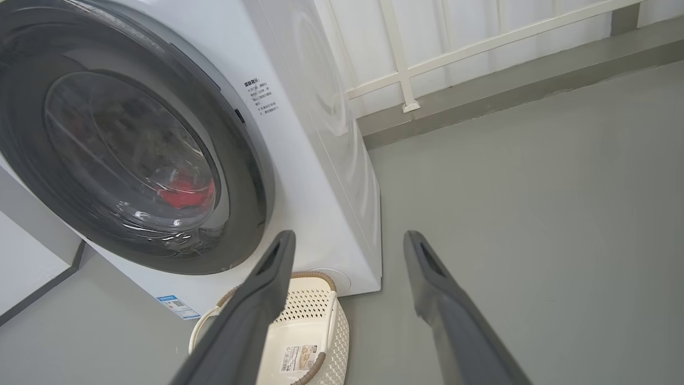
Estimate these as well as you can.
In this image, the depth of point <111, 149> is roughly four hundred seventy-one millimetres.
Of point <136, 107> and point <367, 9>, the one sitting further away is point <367, 9>.
As far as I can tell, point <389, 149> is one thousand one hundred seventy-one millimetres from the camera.
Of point <436, 116> and point <182, 103>, the one sitting further away is point <436, 116>.
The z-distance from the camera to point <641, 281> is four hundred sixteen millimetres.
The distance from point <111, 149> to point <182, 103> is two hundred forty-eight millimetres.
